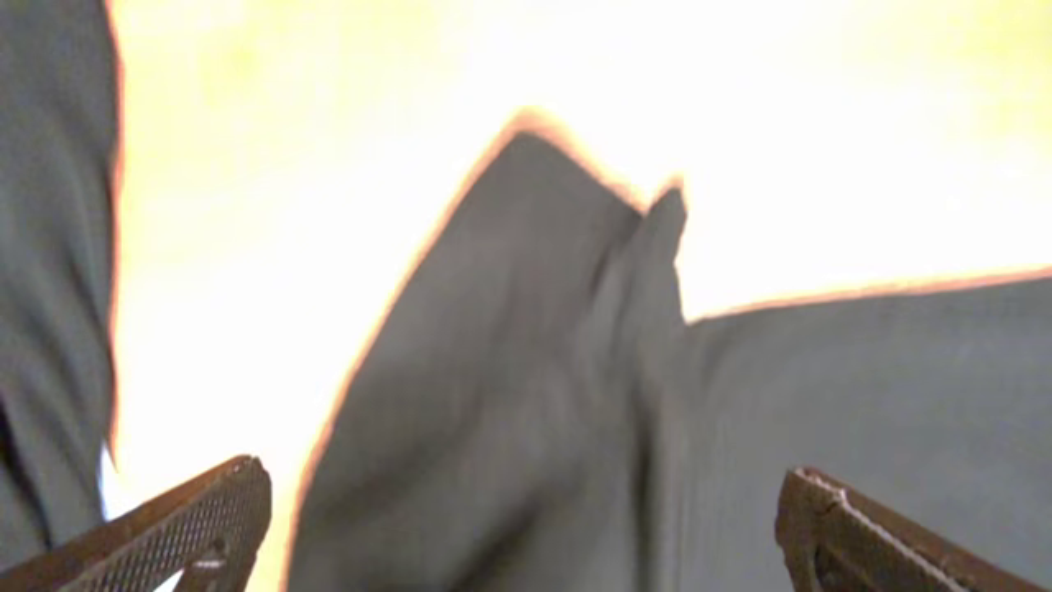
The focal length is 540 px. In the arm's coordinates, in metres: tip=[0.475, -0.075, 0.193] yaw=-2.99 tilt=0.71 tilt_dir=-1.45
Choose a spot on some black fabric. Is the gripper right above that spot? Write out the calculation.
Black fabric: pixel (56, 43)
Where the gripper would land: (515, 451)
Error right in the image: about -0.282 m
Error up in the image: about 0.236 m
Image right, in the arm's axes = (cos(yaw), sin(yaw)) = (cos(-2.99), sin(-2.99)) = (-0.989, -0.151)
Image up, in the arm's axes = (-sin(yaw), cos(yaw)) = (0.151, -0.989)
Move = error right * image right + error up * image up = -0.282 * (-0.989, -0.151) + 0.236 * (0.151, -0.989) = (0.315, -0.191) m
Target = tip + move = (0.475, -0.075) + (0.315, -0.191) = (0.790, -0.266) m
Distance to move = sqrt(0.315^2 + (-0.191)^2) = 0.368 m
Lined up (within 0.02 m)? 0.368 >= 0.02, so no
